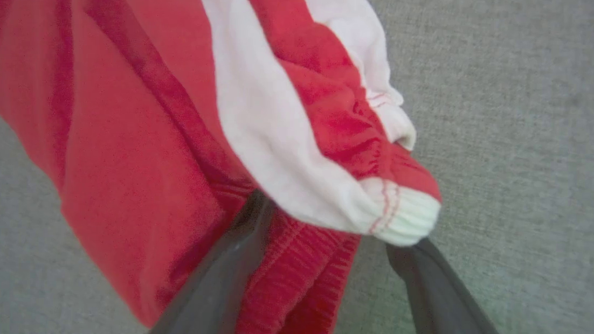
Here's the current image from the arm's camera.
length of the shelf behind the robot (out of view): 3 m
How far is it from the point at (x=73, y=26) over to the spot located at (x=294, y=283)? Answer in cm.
about 15.0 centimeters
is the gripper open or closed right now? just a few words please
it's open
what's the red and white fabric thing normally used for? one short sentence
it looks like a piece of clothing, so it's normally worn on the body.
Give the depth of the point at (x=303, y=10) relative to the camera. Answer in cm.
about 10.7 centimeters
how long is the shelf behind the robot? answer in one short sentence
the shelf behind the robot is 3 m long.
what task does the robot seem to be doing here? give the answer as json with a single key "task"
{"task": "handling a piece of clothing"}
